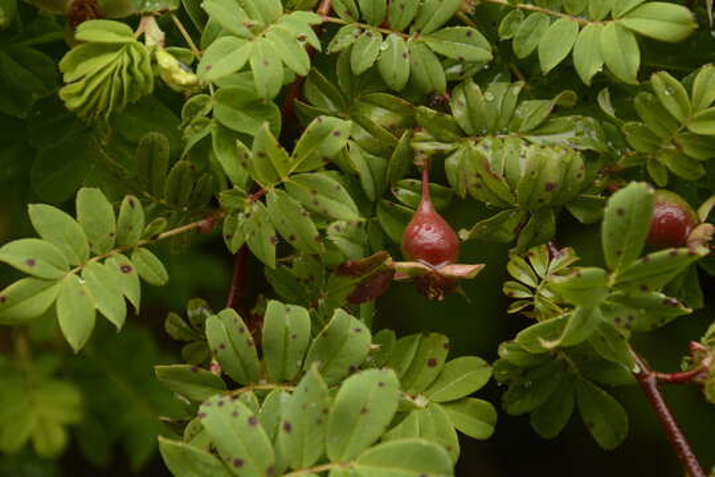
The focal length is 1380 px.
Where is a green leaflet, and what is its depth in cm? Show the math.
Position in the image: (657, 269)
Endpoints: (616, 286), (706, 248)
Size in the image = sqrt((706 - 616)^2 + (286 - 248)^2) = 98 px
Actual size: about 1.5 cm
Depth = focal length * actual size / size in the image = 1380 * 1.5 / 98 = 21.1 cm
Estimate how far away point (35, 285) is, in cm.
23.2
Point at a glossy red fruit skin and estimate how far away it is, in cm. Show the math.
Position in the image: (429, 233)
Endpoints: (425, 167), (436, 265)
Size in the image = sqrt((436 - 425)^2 + (265 - 167)^2) = 99 px
Actual size: about 1.8 cm
Depth = focal length * actual size / size in the image = 1380 * 1.8 / 99 = 25.1 cm
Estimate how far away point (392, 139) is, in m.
0.255
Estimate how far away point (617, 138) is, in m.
0.260
